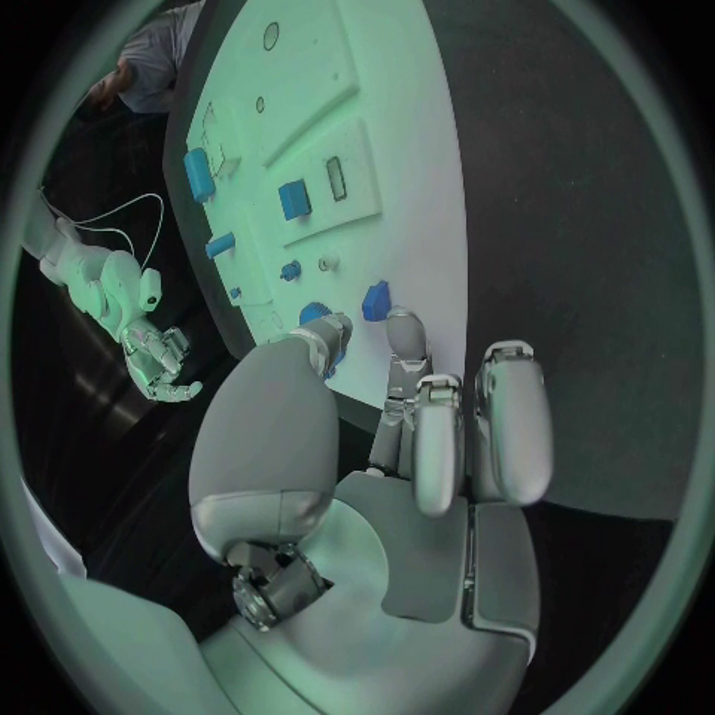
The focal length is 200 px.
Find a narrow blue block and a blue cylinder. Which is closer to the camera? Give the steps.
Narrow blue block: at (294, 197), depth ≈ 12.6 cm
Blue cylinder: at (227, 242), depth ≈ 20.6 cm
Depths: 12.6 < 20.6
Closer to the camera: narrow blue block
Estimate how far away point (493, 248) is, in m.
0.10
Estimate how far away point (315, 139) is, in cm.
11.2
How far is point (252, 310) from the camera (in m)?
0.31
